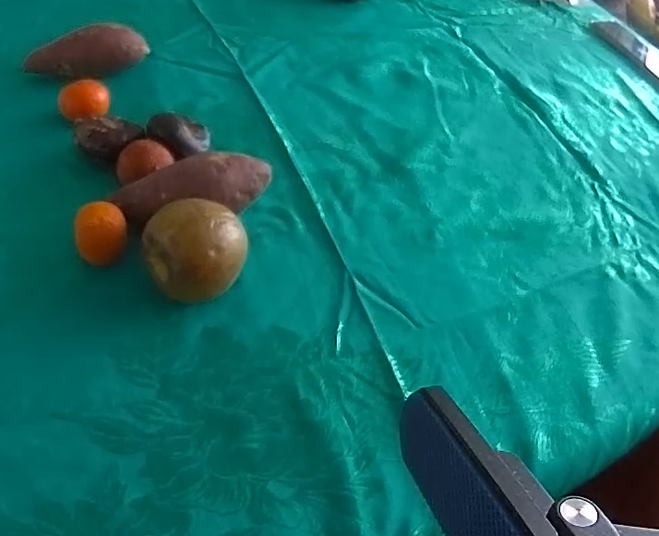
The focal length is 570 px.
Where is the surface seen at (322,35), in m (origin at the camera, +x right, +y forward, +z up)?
(0.002, 0.477, 0.203)

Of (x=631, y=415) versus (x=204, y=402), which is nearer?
(x=204, y=402)

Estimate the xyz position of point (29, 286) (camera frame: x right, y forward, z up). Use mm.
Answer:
(-147, 254, -11)

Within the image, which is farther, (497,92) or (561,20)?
(561,20)

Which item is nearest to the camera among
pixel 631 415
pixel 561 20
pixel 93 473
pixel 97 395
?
pixel 93 473

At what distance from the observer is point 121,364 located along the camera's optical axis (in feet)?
0.785

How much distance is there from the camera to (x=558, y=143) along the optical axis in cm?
43.4

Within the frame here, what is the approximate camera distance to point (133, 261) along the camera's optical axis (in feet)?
0.908

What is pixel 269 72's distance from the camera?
421mm

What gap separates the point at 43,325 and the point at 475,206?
0.264m

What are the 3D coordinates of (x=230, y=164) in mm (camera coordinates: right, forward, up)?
(-50, 282, 52)

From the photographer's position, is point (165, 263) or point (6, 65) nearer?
point (165, 263)

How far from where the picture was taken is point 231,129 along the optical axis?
1.192 feet

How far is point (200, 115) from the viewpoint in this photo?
36.8 centimetres

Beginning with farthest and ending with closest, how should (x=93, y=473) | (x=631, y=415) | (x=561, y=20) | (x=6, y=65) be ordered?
(x=561, y=20) → (x=6, y=65) → (x=631, y=415) → (x=93, y=473)

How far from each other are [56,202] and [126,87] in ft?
0.417

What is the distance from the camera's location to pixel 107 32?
1.182 feet

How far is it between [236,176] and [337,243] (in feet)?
0.224

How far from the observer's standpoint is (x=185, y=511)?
0.205 metres

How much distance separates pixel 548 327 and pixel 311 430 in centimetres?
15.1

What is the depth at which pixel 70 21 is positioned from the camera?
1.430 feet

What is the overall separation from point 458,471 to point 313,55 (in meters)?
0.409

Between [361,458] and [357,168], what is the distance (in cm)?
19.0
